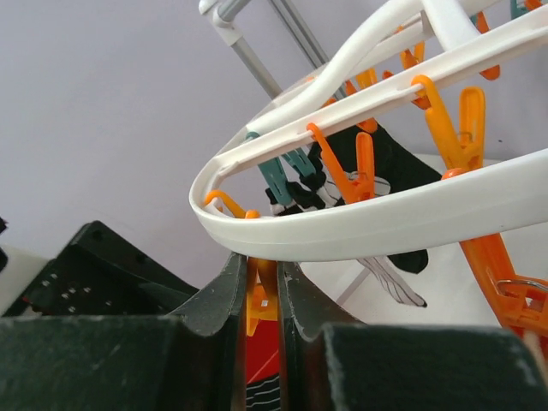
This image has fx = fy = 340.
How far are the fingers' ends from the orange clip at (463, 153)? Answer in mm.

124

